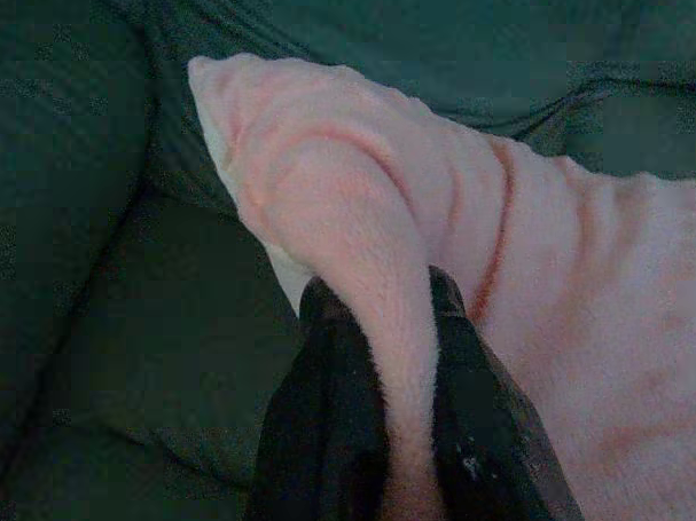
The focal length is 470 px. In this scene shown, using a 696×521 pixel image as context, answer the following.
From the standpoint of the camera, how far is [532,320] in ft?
0.352

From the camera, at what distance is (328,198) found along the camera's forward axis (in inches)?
3.06

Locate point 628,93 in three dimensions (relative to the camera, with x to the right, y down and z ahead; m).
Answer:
(0.338, -0.201, 0.552)

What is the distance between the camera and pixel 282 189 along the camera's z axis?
3.51 inches

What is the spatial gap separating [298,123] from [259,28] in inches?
14.90

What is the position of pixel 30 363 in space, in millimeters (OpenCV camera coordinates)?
(-209, 68, 304)

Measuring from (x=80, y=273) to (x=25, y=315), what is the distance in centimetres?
6.7

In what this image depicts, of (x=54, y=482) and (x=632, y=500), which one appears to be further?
(x=54, y=482)

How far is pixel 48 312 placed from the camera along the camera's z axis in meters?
0.322

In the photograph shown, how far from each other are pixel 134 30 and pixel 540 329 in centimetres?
51.3

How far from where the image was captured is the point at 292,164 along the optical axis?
0.297 feet

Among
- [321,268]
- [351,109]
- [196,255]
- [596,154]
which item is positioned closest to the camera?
[321,268]

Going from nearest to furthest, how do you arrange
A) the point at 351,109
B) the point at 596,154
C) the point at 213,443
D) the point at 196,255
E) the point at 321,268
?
1. the point at 321,268
2. the point at 351,109
3. the point at 213,443
4. the point at 196,255
5. the point at 596,154

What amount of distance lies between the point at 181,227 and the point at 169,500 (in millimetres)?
253

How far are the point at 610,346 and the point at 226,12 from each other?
1.452ft

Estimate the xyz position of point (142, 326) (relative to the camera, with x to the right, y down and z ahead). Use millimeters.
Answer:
(-167, 55, 377)

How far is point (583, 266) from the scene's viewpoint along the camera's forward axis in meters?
0.121

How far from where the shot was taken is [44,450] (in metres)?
0.308

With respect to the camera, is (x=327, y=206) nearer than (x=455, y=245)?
Yes

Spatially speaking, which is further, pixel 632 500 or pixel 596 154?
pixel 596 154

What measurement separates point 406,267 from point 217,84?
108 mm

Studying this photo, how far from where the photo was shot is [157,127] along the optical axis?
47.4cm

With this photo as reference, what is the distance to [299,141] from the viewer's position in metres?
0.098
